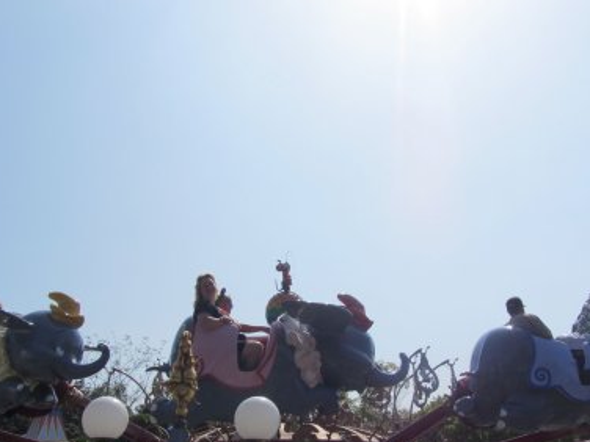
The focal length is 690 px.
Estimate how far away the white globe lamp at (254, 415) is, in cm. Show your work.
Endpoints: (233, 418), (281, 418)
True size ~ 28.9 cm
Size in the image = 281 - 233 = 48 px
Depth = focal length * true size / size in the image = 690 * 28.9 / 48 = 415.4 cm
